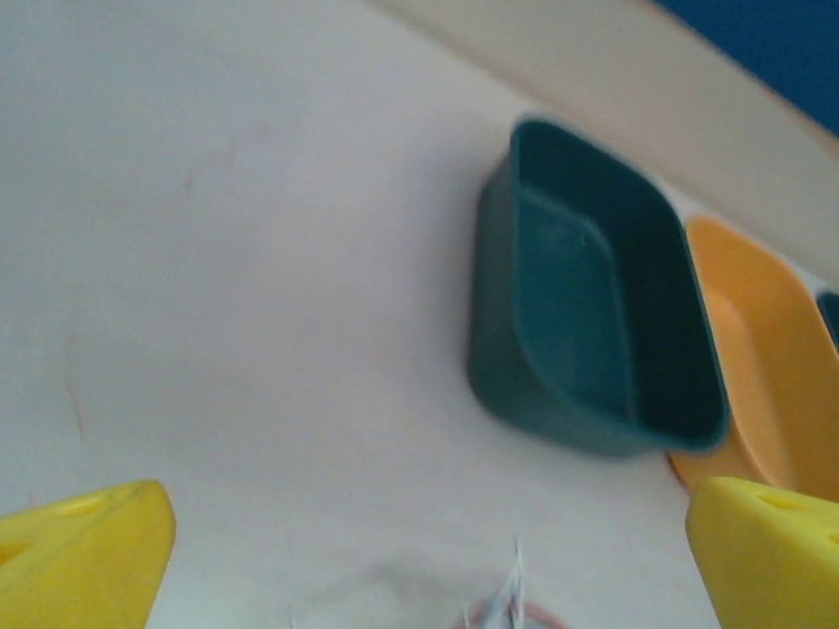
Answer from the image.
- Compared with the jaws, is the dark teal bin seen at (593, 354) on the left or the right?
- Right, as far as I can tell.
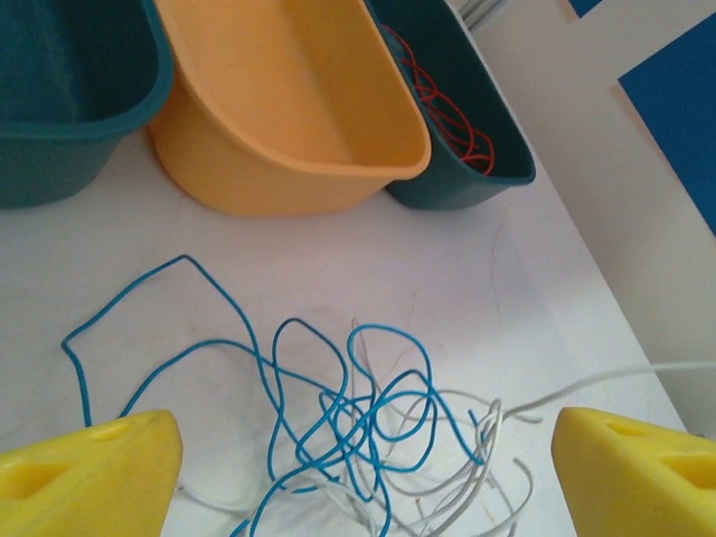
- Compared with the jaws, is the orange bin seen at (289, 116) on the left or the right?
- Left, as far as I can tell.
